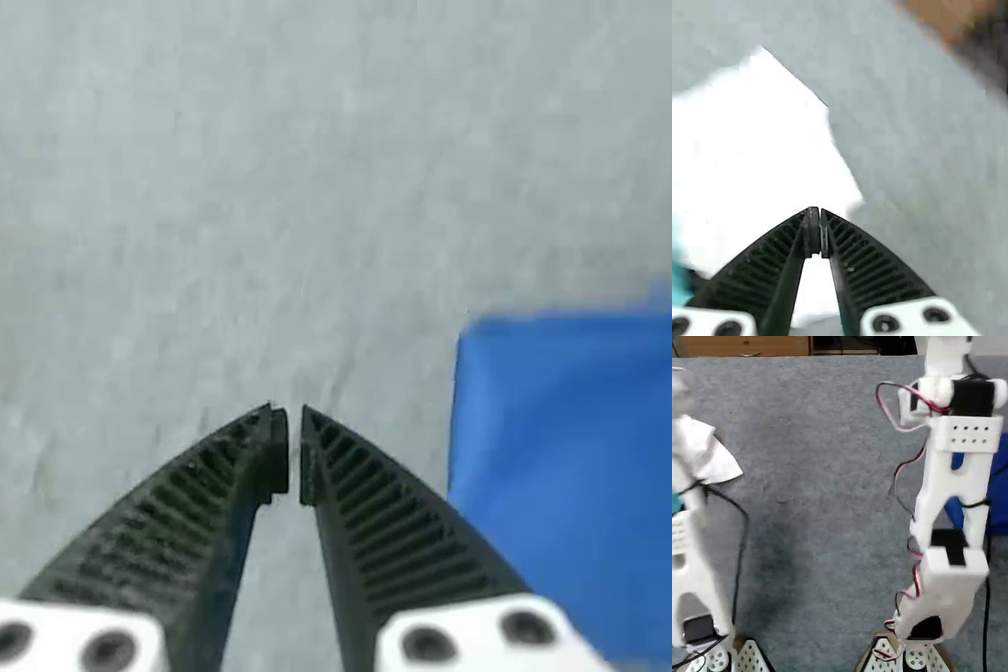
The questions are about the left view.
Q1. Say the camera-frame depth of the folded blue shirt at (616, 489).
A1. Approximately 28.4 centimetres

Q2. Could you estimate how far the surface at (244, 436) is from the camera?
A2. Approximately 12.3 centimetres

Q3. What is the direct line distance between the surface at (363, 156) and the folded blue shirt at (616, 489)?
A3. Approximately 19.2 centimetres

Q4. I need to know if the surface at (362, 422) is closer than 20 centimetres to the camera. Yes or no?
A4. No

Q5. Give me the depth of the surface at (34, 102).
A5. Approximately 31.4 centimetres

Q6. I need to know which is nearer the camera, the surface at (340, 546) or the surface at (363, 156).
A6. The surface at (340, 546)

